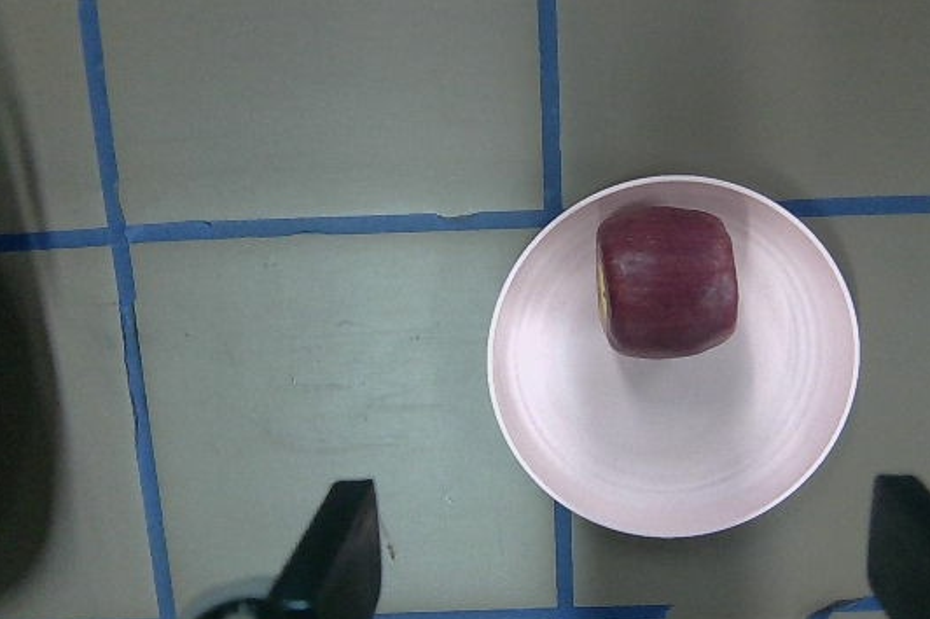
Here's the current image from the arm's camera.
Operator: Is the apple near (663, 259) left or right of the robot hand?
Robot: In this image, the apple near (663, 259) sits on the gripper's right.
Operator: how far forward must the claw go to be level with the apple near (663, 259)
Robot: Looking down the gripper's axis, the fingertips are behind the apple near (663, 259) by 0.231 m.
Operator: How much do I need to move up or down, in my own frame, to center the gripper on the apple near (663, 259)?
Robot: Viewed through the wrist-mounted camera, the apple near (663, 259) is displaced vertically from the gripper's boresight by 0.011 m up.
